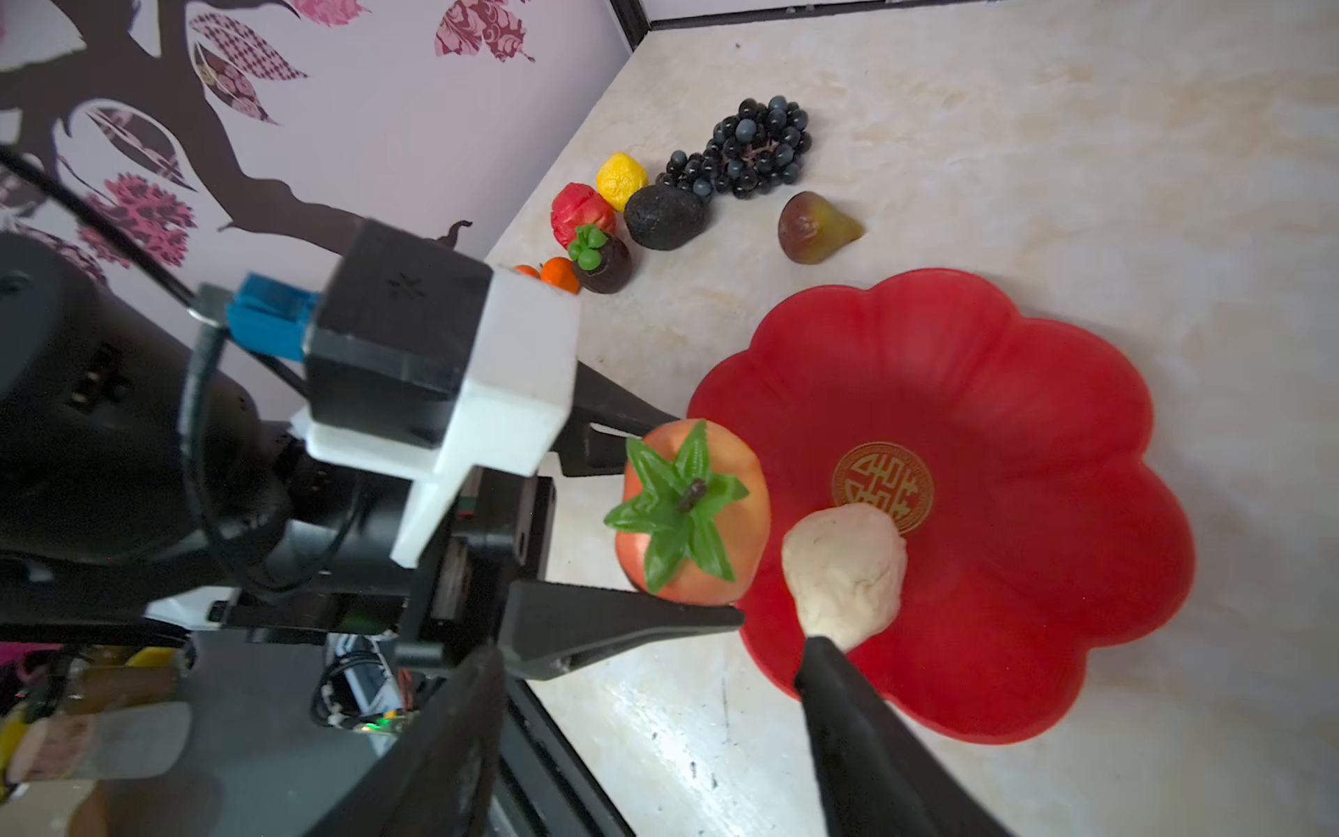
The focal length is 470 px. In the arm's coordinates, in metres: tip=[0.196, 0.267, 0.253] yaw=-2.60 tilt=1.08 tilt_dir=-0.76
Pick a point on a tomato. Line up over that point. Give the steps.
Tomato: pixel (736, 499)
Spot straight below the gripper: (835, 700)
Error right in the picture ≈ 0.010 m (measured parallel to the ground, though from here the point appears left of the landing spot)
Error up in the picture ≈ 0.044 m
Picture right, in the arm's axes = (cos(yaw), sin(yaw)) = (cos(-2.60), sin(-2.60)) = (-0.857, -0.516)
Picture up, in the arm's axes = (-sin(yaw), cos(yaw)) = (0.516, -0.857)
Move = error right * picture right + error up * picture up = 0.010 * (-0.857, -0.516) + 0.044 * (0.516, -0.857) = (0.014, -0.043) m
Goal = tip + move = (0.196, 0.267) + (0.014, -0.043) = (0.210, 0.224) m
Length of the move = sqrt(0.014^2 + (-0.043)^2) = 0.045 m
Lined up before the move (within 0.02 m)? 0.045 >= 0.02, so no
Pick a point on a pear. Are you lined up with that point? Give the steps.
Pear: pixel (848, 566)
Spot straight below the gripper: (835, 700)
Error right in the picture ≈ 0.027 m
Error up in the picture ≈ 0.055 m
Picture right, in the arm's axes = (cos(yaw), sin(yaw)) = (cos(-2.60), sin(-2.60)) = (-0.857, -0.516)
Picture up, in the arm's axes = (-sin(yaw), cos(yaw)) = (0.516, -0.857)
Move = error right * picture right + error up * picture up = 0.027 * (-0.857, -0.516) + 0.055 * (0.516, -0.857) = (0.005, -0.061) m
Goal = tip + move = (0.196, 0.267) + (0.005, -0.061) = (0.201, 0.206) m
Length of the move = sqrt(0.005^2 + (-0.061)^2) = 0.061 m
Lined up (within 0.02 m)? 0.061 >= 0.02, so no
